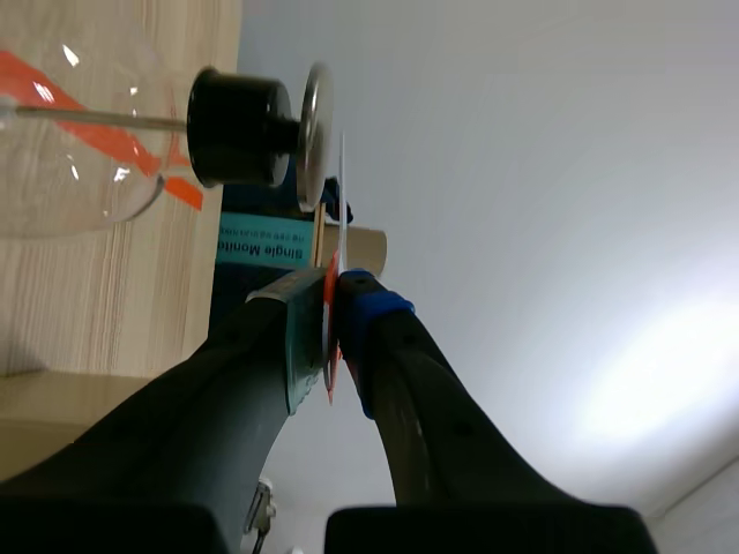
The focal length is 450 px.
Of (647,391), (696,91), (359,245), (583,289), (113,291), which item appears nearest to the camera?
(113,291)

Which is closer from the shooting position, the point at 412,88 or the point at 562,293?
the point at 412,88

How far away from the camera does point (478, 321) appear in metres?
1.33

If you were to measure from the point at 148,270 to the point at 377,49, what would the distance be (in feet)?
2.12

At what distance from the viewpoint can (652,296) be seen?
48.01 inches

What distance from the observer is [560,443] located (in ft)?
5.73

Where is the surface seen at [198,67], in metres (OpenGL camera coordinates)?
(-0.177, 0.205, -0.443)

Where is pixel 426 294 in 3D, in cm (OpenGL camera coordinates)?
(14.0, -5.8, -127.6)

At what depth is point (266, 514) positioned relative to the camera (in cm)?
207.6

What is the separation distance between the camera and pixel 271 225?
2.000ft

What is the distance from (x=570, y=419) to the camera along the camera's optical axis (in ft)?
5.34

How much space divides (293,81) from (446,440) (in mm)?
919

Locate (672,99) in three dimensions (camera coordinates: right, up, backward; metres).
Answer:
(0.592, 0.349, -0.892)

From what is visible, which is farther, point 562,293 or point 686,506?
point 686,506

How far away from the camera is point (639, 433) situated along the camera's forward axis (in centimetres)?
165.5

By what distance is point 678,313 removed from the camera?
1255 millimetres

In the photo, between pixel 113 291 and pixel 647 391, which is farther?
pixel 647 391

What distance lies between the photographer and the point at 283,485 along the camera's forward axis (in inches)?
83.00

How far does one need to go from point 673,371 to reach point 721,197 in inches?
25.16

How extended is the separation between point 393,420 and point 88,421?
0.14 meters

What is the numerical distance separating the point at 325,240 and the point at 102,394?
1.489 ft

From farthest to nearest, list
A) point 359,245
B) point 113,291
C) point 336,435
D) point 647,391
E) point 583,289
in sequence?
point 336,435, point 647,391, point 583,289, point 359,245, point 113,291

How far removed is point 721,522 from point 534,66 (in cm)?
198.2
